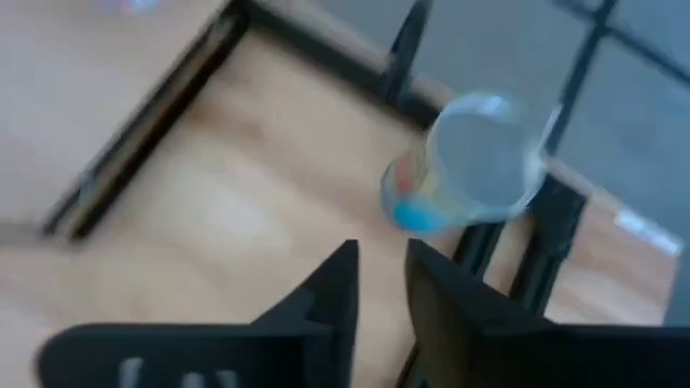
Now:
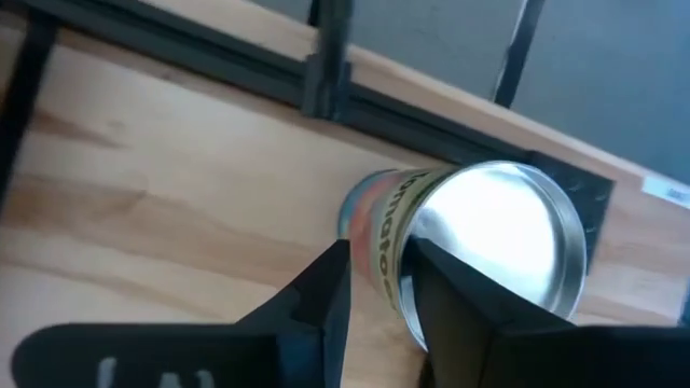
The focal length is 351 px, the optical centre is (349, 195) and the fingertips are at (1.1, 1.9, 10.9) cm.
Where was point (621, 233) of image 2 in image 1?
[601, 250]
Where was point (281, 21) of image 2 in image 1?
[374, 51]
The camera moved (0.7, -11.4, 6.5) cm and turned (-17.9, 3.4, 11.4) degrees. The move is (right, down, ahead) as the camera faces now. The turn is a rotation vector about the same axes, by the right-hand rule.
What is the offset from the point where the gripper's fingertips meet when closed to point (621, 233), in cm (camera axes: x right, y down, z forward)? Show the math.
Same point in image 1: (601, 250)
Lens distortion: small
Without the rotation = (601, 250) rotated by (17.9, -3.4, -11.4) degrees = (571, 92)
Parallax in y = 92 - 233 = -141 px
Pixels from centre = 92 - 195 = -103 px
Depth = (focal length * move down - pixels from centre * move ahead) / parallax = (351 * (-11.4) - (-103) * 6.5) / (-141) = (-4001.4 - (-669.5)) / (-141) = -3331.9 / (-141) = 23.6 cm
Right of the camera: about 18.5 cm
Down from the camera: about 2.6 cm
From the fingertips = (right, down, depth) - fingertips = (18.5, 2.6, 23.6) - (1.1, 1.9, 10.9) = (17.4, 0.7, 12.7) cm
Between the fingers? no
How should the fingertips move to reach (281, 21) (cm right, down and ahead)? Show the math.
Same point in image 1: (374, 51)
Lens distortion: small
Without the rotation = (374, 51) rotated by (17.9, -3.4, -11.4) degrees = (309, -101)
Parallax in y = -101 - 21 = -122 px
Pixels from centre = -101 - 195 = -296 px
Depth = (focal length * move down - pixels from centre * move ahead) / parallax = (351 * (-11.4) - (-296) * 6.5) / (-122) = (-4001.4 - (-1924)) / (-122) = -2077.4 / (-122) = 17.0 cm
Right of the camera = (x - centre x) * depth / focal length = (281 - 349) * 17.0 / 351 = -3.3 cm
Down from the camera = (y - centre y) * depth / focal length = (21 - 195) * 17.0 / 351 = -8.4 cm
From the fingertips = (right, down, depth) - fingertips = (-3.3, -8.4, 17.0) - (1.1, 1.9, 10.9) = (-4.4, -10.3, 6.1) cm
Between the fingers? no
